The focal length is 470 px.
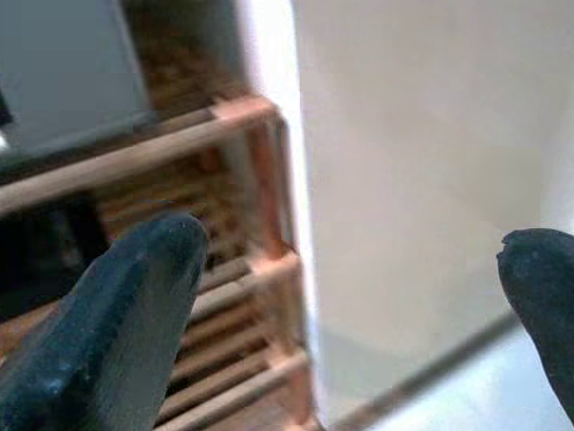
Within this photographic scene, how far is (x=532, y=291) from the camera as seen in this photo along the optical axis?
88 mm

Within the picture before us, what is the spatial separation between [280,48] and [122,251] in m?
0.320

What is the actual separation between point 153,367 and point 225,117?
0.343 m

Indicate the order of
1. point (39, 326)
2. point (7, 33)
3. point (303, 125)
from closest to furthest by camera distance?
point (39, 326)
point (7, 33)
point (303, 125)

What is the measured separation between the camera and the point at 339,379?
67.4cm

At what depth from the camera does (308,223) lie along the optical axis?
0.472 m

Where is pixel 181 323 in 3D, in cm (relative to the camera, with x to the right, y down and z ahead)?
(-2.1, 2.2, 9.7)

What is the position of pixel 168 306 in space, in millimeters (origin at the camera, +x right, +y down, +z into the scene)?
(-21, 16, 87)

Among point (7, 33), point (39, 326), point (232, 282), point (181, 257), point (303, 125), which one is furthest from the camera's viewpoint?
point (232, 282)

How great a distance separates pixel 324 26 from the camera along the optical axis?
0.351 metres

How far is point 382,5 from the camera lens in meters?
0.356

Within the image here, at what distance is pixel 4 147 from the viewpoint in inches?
13.24

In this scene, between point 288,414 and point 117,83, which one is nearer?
point 117,83

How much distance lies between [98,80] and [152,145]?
6.3cm

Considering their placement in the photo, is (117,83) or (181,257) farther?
(117,83)

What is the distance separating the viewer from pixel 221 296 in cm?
53.7

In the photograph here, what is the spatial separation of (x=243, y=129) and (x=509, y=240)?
0.340 metres

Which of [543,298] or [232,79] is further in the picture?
[232,79]

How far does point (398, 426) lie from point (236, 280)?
0.462 meters

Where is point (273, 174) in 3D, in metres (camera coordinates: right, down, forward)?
(-0.012, -0.040, 0.457)

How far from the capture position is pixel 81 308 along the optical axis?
0.222 feet

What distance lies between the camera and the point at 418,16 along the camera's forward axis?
373mm

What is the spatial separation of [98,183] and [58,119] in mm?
55
